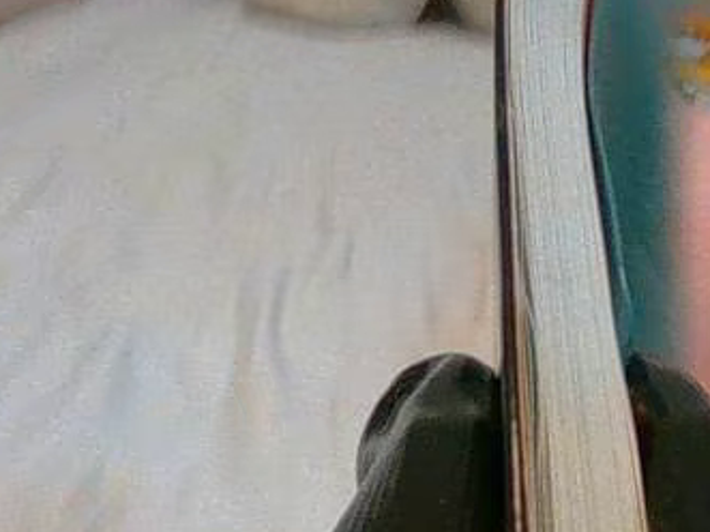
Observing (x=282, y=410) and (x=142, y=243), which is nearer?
(x=282, y=410)

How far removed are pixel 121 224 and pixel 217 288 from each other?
105 mm

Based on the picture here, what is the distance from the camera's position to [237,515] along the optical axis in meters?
0.356

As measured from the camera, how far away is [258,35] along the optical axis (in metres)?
1.028

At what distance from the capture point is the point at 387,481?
0.068m

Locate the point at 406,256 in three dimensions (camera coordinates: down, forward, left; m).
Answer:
(-0.005, 0.564, -0.034)

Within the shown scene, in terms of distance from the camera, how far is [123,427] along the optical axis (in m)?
0.401

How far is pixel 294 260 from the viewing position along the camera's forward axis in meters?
0.551

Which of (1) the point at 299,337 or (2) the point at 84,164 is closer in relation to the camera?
(1) the point at 299,337

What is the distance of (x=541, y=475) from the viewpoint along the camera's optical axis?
0.214 ft

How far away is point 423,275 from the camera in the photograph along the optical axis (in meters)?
0.541

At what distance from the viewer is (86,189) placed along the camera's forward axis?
62.9 cm

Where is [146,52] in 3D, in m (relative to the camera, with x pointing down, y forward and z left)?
(-0.216, 0.936, 0.208)

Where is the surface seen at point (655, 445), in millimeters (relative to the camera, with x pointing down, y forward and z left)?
(14, 67, -24)

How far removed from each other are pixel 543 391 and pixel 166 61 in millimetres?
897

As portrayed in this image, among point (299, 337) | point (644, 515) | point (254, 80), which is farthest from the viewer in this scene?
point (254, 80)

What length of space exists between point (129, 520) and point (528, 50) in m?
0.311

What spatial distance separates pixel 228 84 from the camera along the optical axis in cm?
86.1

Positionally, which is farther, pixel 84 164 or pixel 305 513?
pixel 84 164

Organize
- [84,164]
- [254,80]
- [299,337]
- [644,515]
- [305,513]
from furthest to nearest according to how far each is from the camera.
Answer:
1. [254,80]
2. [84,164]
3. [299,337]
4. [305,513]
5. [644,515]

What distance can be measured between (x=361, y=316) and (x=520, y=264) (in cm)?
41.9

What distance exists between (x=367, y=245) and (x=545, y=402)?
0.507m

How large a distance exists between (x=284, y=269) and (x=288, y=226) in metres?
0.063
